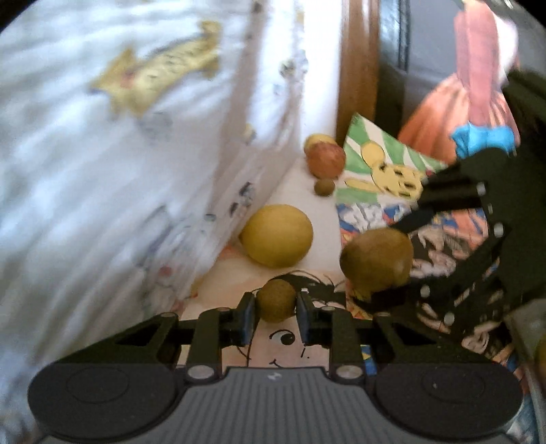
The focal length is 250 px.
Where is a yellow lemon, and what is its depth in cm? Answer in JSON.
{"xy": [277, 235], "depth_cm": 20.3}
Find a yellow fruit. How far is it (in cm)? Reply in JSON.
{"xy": [316, 138], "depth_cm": 42.1}
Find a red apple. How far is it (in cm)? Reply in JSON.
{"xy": [326, 159], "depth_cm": 37.4}
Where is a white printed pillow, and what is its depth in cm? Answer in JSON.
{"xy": [119, 136], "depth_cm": 6.0}
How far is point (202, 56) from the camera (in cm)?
8.3
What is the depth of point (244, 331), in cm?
10.6
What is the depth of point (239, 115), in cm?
16.6
